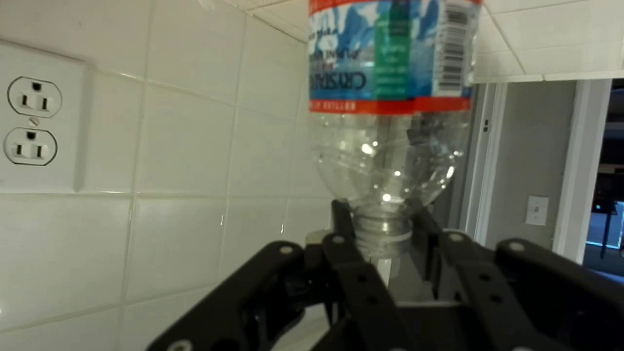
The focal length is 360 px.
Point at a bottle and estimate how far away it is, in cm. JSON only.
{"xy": [391, 45], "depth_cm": 10.9}
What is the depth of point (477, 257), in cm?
11.1
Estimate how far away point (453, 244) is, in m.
0.12
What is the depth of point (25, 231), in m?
0.29
